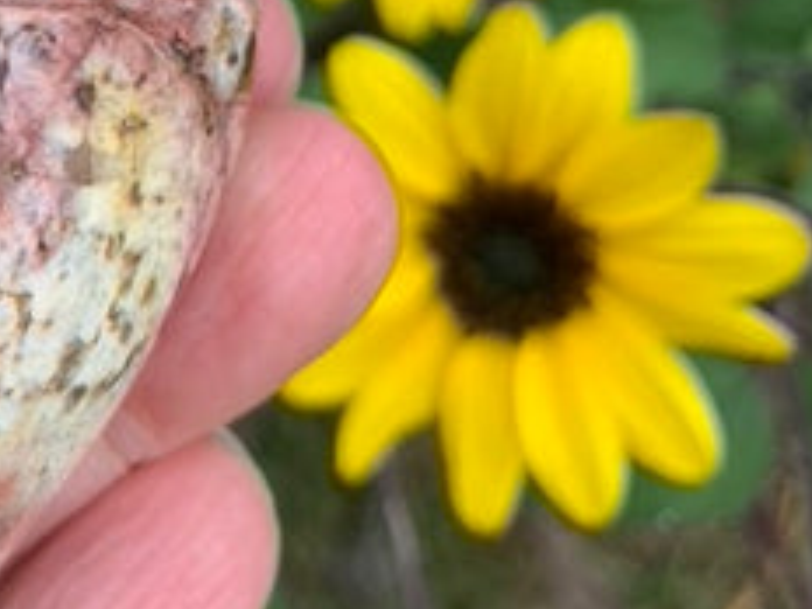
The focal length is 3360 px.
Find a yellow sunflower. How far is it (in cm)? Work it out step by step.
Pixel: (544, 271)
Edges: (523, 5), (565, 516)
Size in the image = sqrt((565 - 523)^2 + (516 - 5)^2) = 513 px
Real size: about 6.7 cm
Depth = focal length * real size / size in the image = 3360 * 6.7 / 513 = 43.9 cm
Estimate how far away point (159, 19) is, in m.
0.385
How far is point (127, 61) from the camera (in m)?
0.382
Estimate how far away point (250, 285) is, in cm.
43.5
